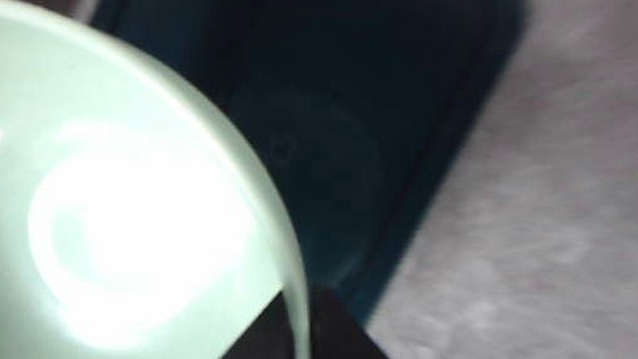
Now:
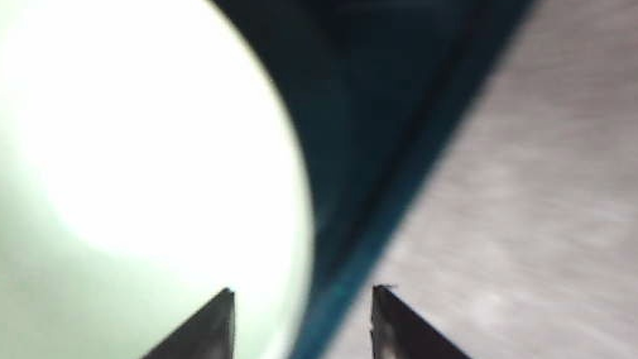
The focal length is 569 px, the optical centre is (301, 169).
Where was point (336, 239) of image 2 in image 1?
[359, 256]
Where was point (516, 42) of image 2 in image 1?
[488, 109]
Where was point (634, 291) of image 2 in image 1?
[595, 300]
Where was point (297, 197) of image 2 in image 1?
moved
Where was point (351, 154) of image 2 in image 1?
[370, 190]
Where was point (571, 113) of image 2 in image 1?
[532, 160]
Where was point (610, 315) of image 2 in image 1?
[578, 321]
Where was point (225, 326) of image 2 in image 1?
on the gripper
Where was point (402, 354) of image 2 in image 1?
on the gripper
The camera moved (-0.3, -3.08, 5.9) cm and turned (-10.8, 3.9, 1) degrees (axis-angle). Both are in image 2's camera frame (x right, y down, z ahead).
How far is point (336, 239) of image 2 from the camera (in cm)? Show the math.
In image 1: (359, 256)
Lens distortion: small
Corrected for the turn = (359, 256) rotated by (10.8, -3.9, -1) degrees = (320, 147)
Disparity in y = 147 - 239 = -92 px
Pixels from centre = 147 - 169 = -22 px
Depth = (focal length * move down - pixels from centre * move ahead) / disparity = (569 * (-3.08) - (-22) * 5.9) / (-92) = (-1752.52 - (-129.8)) / (-92) = -1622.72 / (-92) = 17.6 cm
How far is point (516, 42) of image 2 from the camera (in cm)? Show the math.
In image 1: (488, 109)
Lens distortion: small
Corrected for the turn = (488, 109) rotated by (10.8, -3.9, -1) degrees = (450, -4)
Disparity in x = 450 - 516 = -66 px
Pixels from centre = 450 - 301 = 149 px
Depth = (focal length * move right - pixels from centre * move ahead) / disparity = (569 * (-0.3) - 149 * 5.9) / (-66) = (-170.7 - 879.1) / (-66) = -1049.8 / (-66) = 15.9 cm
